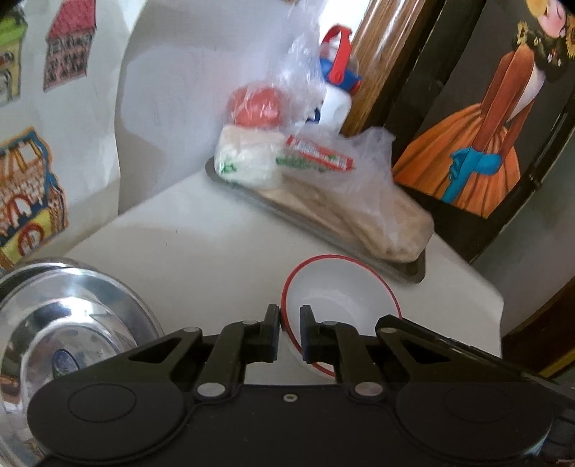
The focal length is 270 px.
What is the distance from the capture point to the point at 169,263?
0.719 feet

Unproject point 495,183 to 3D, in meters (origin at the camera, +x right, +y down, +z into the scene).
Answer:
(0.772, -0.241, 0.769)

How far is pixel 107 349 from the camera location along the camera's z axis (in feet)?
0.45

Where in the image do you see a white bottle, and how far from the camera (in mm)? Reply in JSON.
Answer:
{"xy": [338, 104], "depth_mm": 326}

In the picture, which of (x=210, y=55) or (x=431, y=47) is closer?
(x=210, y=55)

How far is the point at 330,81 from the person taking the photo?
30.2 centimetres

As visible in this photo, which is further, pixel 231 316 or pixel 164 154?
pixel 164 154

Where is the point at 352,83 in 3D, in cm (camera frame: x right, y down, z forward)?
(9.1, -23.9, 33.0)

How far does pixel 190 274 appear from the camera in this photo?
220mm

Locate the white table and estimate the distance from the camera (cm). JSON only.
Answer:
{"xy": [201, 237], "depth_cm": 25.1}

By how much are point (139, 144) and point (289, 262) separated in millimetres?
189

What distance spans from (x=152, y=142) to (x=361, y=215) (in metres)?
0.23

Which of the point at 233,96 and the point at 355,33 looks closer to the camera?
the point at 233,96

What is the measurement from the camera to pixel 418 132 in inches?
24.07

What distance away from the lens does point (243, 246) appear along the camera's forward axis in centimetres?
26.1

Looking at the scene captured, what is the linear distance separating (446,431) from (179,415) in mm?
58

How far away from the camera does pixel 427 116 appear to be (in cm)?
57.6

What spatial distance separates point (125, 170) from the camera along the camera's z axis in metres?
0.21

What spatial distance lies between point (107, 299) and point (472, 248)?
1.35 meters

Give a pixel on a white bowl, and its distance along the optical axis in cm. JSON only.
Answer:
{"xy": [341, 287], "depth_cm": 18.6}

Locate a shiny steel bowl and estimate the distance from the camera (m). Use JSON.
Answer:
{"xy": [72, 323], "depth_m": 0.135}
